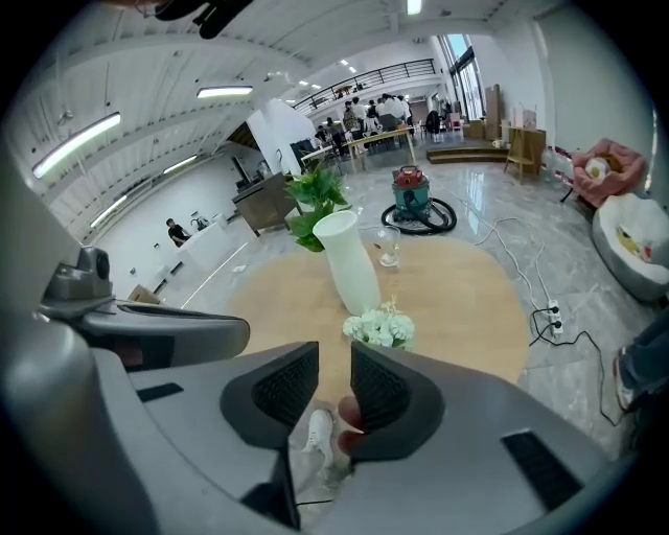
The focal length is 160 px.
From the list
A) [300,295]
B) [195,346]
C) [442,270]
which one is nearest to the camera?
[195,346]

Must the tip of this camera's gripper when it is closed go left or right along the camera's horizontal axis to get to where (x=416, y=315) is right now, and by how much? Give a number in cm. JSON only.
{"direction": "right", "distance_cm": 19.4}

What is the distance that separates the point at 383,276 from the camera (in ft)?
1.446

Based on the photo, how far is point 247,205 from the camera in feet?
6.844

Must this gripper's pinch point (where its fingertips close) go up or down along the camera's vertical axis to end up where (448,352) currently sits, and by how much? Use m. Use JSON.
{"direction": "down", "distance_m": 0.113}

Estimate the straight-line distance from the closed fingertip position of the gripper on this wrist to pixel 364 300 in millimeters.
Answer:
235

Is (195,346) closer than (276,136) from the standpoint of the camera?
Yes

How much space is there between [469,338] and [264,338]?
0.510m

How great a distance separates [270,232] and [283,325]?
7.633ft

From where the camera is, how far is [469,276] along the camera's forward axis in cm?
33.0

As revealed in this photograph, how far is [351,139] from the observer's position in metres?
2.654

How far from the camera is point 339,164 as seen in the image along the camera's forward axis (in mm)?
3572

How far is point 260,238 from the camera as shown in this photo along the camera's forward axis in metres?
2.436

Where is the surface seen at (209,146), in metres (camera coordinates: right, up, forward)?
(-4.140, 4.003, 3.712)

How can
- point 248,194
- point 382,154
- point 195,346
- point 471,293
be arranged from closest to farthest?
point 195,346
point 471,293
point 248,194
point 382,154

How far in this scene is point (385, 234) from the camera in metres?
1.281

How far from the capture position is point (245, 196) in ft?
6.460

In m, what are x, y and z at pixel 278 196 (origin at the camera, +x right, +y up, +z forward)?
(-0.738, 0.936, 1.975)

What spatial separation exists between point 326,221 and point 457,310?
33.8 centimetres

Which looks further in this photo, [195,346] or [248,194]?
[248,194]

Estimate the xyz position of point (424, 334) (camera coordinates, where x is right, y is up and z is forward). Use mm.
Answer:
(189, -142, 285)

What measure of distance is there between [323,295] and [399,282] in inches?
8.74

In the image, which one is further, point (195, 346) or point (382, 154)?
point (382, 154)

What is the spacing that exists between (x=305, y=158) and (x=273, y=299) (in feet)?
13.076

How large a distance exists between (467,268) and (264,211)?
2312 mm

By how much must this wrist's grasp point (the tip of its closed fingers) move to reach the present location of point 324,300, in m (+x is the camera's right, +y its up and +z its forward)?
(-0.018, -0.047, 0.347)

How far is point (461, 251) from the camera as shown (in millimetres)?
393
